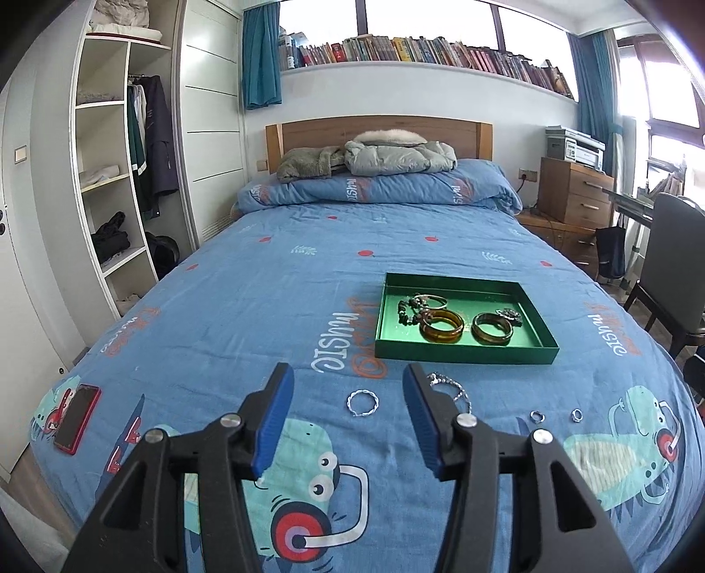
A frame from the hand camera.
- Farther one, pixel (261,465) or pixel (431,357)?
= pixel (431,357)
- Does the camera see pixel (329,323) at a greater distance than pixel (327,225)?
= no
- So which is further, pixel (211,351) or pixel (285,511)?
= pixel (211,351)
